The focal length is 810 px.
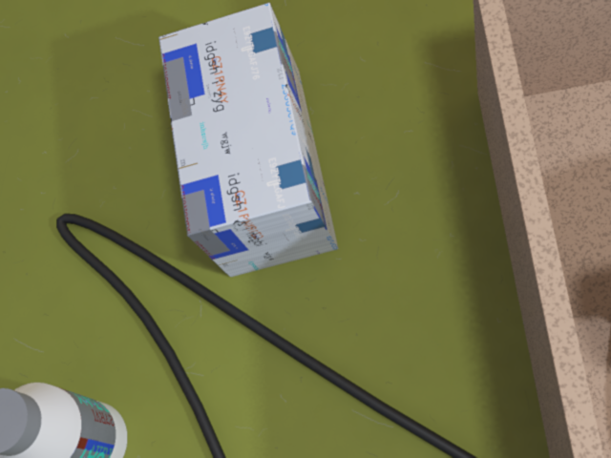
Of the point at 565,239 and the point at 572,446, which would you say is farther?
the point at 565,239

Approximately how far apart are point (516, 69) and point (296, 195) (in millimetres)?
122

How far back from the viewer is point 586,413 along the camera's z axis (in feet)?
0.986

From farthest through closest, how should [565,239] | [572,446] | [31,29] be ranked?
1. [31,29]
2. [565,239]
3. [572,446]

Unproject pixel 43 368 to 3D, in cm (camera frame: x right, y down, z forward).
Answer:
(-15.8, 8.4, 48.8)

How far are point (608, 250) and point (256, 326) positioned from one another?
0.196m

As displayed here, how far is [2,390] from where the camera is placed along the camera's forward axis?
38.4 centimetres

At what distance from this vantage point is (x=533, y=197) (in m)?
0.333

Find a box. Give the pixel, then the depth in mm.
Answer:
[244,143], 425 mm

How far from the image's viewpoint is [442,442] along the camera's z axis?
41.7 cm

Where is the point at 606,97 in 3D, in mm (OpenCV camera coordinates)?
(172, -75, 466)

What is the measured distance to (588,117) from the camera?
46.4 cm

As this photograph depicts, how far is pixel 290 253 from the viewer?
46.4cm

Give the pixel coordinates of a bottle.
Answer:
(47, 425)

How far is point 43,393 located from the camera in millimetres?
402

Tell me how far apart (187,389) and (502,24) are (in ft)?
0.839

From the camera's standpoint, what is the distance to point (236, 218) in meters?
0.411

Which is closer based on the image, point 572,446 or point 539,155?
point 572,446

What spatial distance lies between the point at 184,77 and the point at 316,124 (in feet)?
0.311
